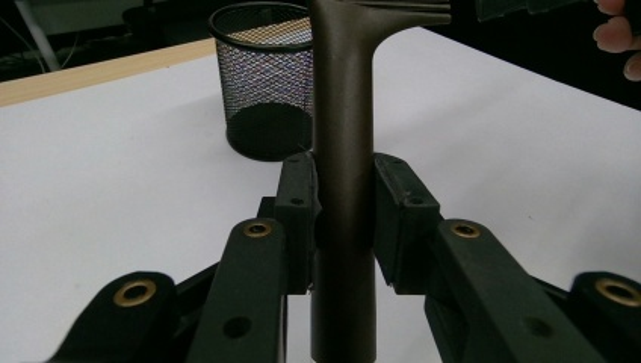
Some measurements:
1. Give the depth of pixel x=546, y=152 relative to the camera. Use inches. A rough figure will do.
13 inches
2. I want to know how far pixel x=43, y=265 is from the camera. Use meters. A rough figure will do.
0.19 meters
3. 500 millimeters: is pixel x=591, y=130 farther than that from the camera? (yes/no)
No
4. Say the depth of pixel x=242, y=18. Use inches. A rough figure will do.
10 inches
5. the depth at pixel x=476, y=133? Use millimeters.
331 millimeters
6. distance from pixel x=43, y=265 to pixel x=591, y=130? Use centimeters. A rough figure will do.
50 centimeters
